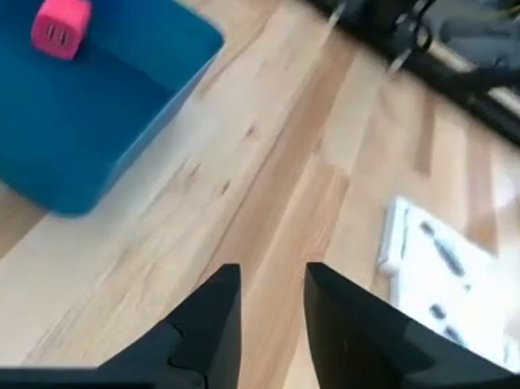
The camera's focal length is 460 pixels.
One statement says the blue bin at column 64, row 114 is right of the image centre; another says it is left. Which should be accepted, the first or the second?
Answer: The second
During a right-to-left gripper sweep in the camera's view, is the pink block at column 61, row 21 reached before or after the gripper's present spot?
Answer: After
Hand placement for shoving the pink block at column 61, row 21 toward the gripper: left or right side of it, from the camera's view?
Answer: Left
